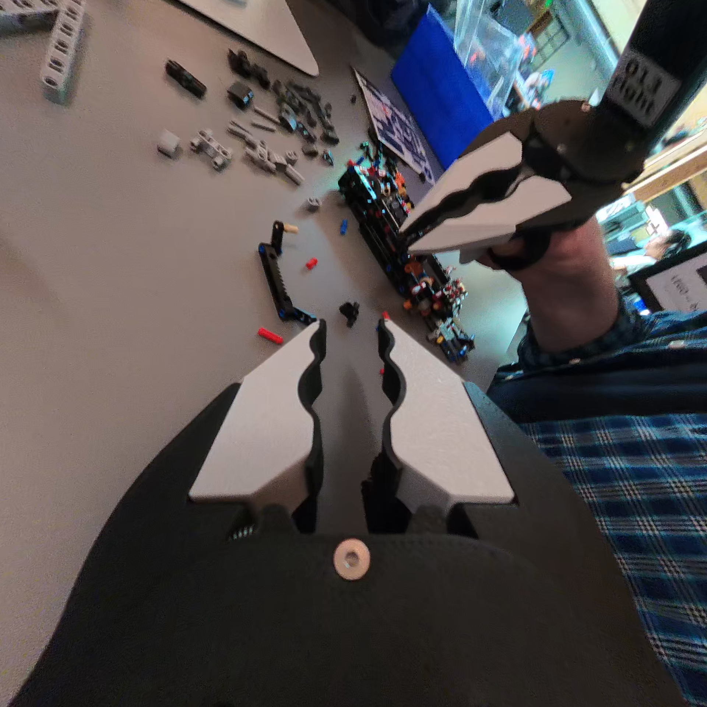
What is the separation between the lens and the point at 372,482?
0.194m

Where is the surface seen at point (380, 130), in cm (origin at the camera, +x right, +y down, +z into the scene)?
(3.8, -30.5, 40.6)

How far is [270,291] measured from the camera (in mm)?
197

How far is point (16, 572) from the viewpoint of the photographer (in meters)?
0.094

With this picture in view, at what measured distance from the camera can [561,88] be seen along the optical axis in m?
4.460

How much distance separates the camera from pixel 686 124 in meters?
3.193

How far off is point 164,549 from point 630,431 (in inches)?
11.04

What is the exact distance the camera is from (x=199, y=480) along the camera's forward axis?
0.215 ft

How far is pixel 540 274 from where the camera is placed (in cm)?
26.6

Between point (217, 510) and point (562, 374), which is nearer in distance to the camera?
point (217, 510)

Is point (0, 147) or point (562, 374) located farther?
point (562, 374)

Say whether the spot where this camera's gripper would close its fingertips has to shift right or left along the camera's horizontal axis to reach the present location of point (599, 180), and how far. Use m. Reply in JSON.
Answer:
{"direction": "right", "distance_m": 0.150}

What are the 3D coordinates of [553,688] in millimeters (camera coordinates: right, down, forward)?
(25, 42, 37)

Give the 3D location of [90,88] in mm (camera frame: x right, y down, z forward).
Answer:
(-148, -149, 167)

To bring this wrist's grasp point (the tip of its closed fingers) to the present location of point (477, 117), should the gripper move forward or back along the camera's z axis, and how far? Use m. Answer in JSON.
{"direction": "forward", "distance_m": 0.339}

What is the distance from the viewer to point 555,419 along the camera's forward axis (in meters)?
0.268

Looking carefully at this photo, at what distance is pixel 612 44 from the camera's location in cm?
395.3

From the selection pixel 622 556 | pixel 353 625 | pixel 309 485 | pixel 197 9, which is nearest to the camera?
pixel 353 625

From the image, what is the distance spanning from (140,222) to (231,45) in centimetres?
23.8

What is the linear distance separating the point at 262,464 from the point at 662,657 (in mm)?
213

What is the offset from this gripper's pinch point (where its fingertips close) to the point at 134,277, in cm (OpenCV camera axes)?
(-10.9, -2.2, -0.5)

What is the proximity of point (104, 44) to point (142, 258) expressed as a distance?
15.2 cm

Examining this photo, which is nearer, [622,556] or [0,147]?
[0,147]

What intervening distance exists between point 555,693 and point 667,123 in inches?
11.10

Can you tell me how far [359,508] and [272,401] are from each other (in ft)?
0.420

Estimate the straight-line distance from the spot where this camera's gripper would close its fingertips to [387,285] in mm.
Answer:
152

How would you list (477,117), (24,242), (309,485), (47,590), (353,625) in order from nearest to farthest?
(353,625)
(309,485)
(47,590)
(24,242)
(477,117)
